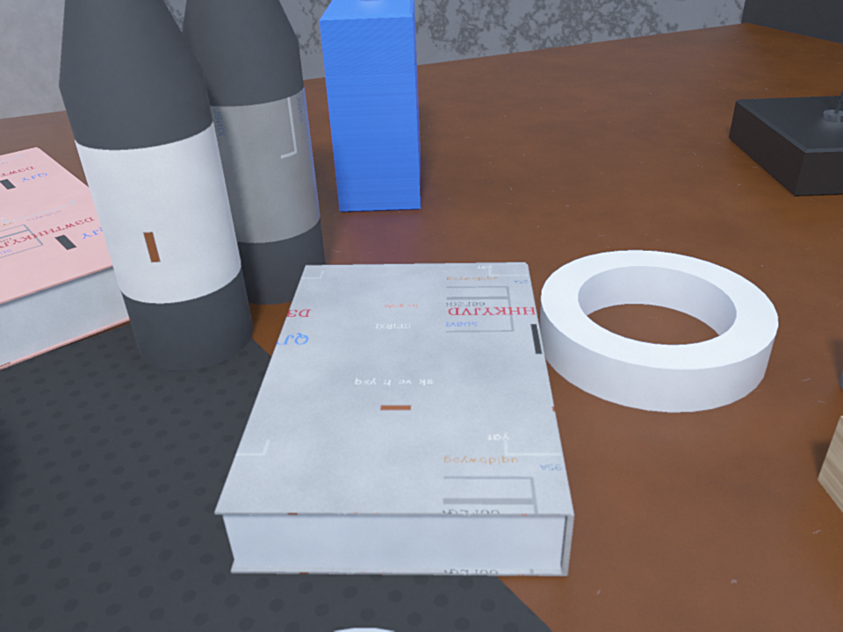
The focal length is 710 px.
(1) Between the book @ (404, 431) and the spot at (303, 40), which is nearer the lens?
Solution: the book @ (404, 431)
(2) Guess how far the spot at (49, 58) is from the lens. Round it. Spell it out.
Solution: one hundred sixteen inches
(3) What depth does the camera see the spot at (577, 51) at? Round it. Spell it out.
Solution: thirty-seven inches
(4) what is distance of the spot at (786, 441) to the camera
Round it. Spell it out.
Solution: twelve inches
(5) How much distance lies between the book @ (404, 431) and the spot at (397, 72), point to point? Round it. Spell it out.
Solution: eleven inches
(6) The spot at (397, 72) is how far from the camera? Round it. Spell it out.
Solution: eighteen inches
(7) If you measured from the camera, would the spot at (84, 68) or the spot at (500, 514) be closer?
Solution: the spot at (500, 514)
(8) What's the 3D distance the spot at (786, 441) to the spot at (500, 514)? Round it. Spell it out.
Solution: six inches
